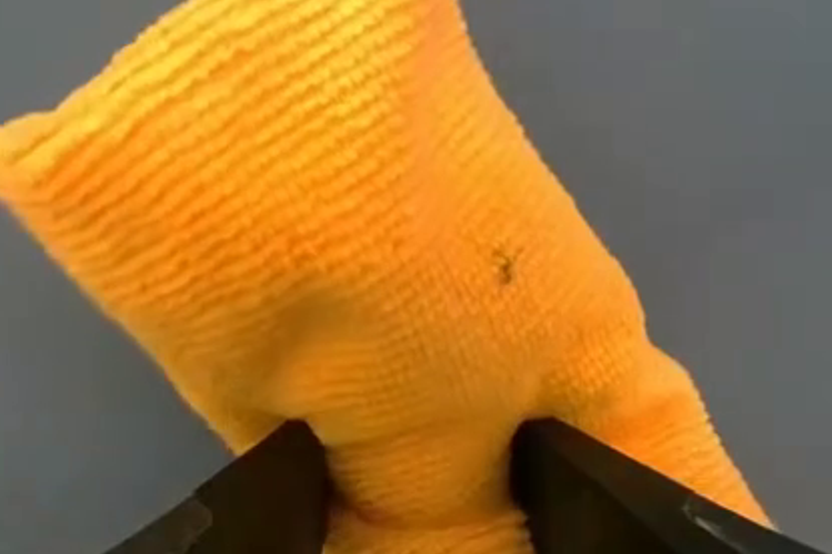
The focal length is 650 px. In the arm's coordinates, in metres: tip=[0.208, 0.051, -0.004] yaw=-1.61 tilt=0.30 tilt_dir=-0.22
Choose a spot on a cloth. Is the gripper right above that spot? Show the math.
Cloth: pixel (283, 187)
Going straight down, the gripper lands at: (422, 443)
Gap right in the picture ≈ -0.022 m
Gap up in the picture ≈ 0.038 m
Picture right, in the arm's axes = (cos(yaw), sin(yaw)) = (cos(-1.61), sin(-1.61)) = (-0.039, -0.999)
Picture up, in the arm's axes = (-sin(yaw), cos(yaw)) = (0.999, -0.039)
Move = gap right · picture right + gap up · picture up = -0.022 · (-0.039, -0.999) + 0.038 · (0.999, -0.039) = (0.039, 0.020) m
New position = tip + move = (0.208, 0.051) + (0.039, 0.020) = (0.247, 0.071) m
Distance to move = √(0.039² + 0.020²) = 0.044 m
Lined up (within 0.02 m)? 0.044 ≥ 0.02, so no
